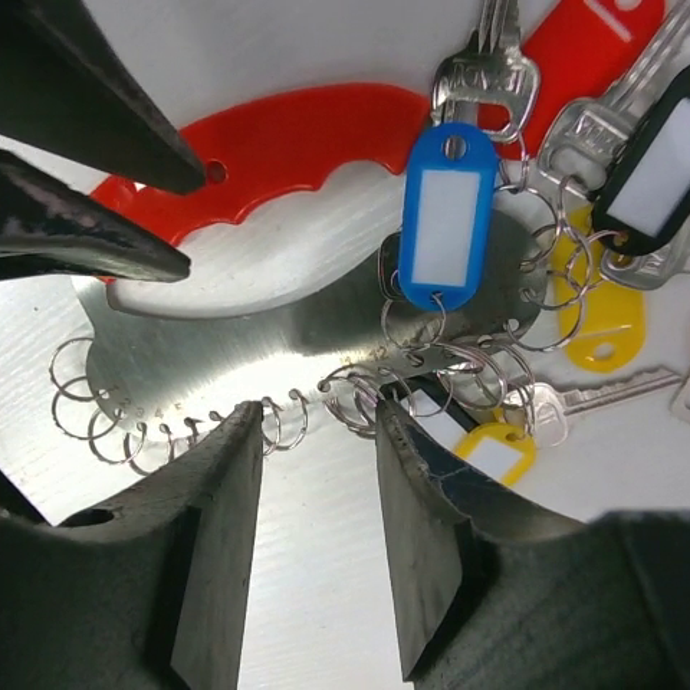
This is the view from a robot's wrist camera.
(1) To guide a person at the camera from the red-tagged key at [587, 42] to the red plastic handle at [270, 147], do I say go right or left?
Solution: left
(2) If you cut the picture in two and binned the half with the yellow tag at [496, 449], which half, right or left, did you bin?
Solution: right
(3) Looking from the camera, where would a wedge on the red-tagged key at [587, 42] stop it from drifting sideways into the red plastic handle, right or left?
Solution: left
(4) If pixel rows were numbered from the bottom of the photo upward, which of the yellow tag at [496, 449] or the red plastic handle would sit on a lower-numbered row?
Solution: the yellow tag
